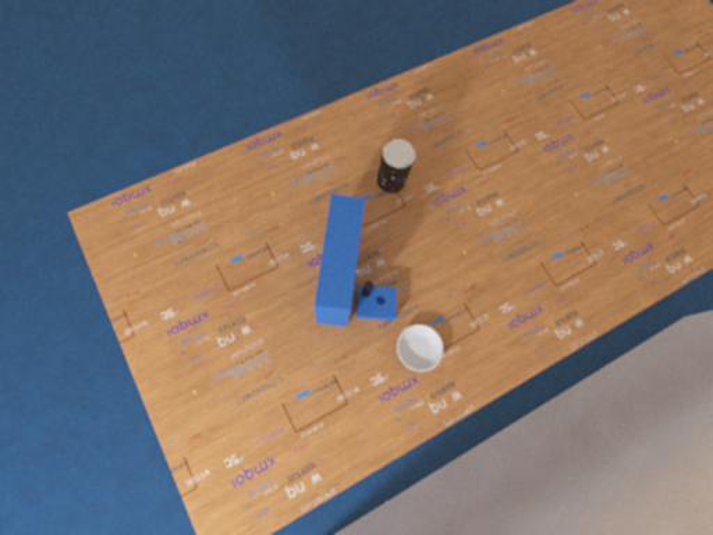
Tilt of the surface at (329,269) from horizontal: 0°
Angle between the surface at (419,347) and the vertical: 90°
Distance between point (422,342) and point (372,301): 130 mm
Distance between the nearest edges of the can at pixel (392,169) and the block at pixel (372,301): 218 mm
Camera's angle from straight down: 17°
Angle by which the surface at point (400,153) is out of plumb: 90°
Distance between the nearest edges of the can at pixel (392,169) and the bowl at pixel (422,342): 294 mm
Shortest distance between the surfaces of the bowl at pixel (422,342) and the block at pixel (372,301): 29 mm
